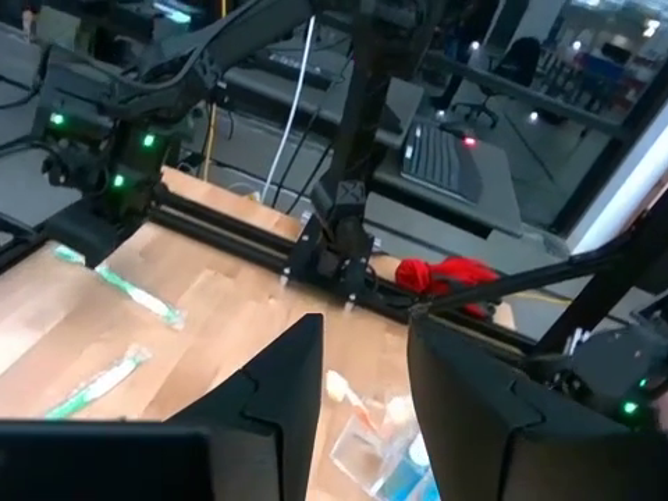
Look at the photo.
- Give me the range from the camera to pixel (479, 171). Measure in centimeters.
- About 120 centimeters.
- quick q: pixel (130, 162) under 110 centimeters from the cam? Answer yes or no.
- Yes.
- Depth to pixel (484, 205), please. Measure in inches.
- About 41 inches.
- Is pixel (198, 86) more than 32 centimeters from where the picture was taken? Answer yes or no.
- Yes.
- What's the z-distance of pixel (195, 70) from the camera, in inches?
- About 17 inches.
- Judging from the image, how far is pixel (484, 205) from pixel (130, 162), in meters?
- About 0.80 meters.
